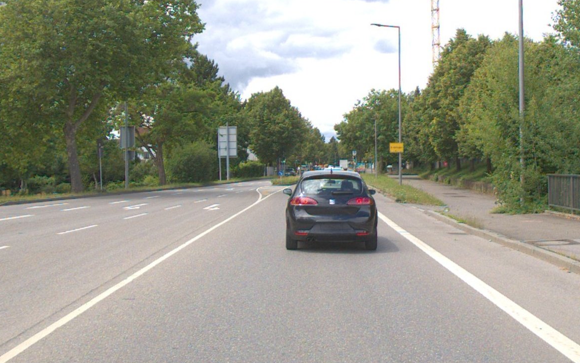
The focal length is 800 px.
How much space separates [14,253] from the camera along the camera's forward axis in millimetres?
14683

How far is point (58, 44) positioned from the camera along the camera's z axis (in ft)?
132

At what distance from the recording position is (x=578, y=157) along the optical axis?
22091mm

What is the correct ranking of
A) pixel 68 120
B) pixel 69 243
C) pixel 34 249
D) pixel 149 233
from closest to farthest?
1. pixel 34 249
2. pixel 69 243
3. pixel 149 233
4. pixel 68 120

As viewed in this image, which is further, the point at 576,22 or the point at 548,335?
the point at 576,22

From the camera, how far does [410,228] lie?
69.6 ft

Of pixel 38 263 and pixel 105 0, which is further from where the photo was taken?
pixel 105 0

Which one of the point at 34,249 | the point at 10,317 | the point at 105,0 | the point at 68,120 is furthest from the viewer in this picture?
the point at 68,120

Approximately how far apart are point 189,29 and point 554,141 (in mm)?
30287

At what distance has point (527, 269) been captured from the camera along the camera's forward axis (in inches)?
480

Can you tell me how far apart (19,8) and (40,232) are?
25060mm

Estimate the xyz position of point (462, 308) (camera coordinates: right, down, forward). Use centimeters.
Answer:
(190, 133, 882)

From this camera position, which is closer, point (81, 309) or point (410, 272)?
point (81, 309)

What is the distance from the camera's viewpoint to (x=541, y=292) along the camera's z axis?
32.5 feet

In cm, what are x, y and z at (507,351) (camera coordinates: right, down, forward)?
(184, 137, 678)

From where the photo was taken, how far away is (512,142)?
1017 inches

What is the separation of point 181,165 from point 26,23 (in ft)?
106

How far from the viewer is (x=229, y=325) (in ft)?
26.3

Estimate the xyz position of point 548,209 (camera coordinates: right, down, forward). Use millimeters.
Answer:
(7536, 762, 23226)

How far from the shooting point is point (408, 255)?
46.8ft

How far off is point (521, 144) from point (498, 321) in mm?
17279

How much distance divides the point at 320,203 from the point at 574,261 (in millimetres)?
4363

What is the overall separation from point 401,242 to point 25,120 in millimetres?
30804
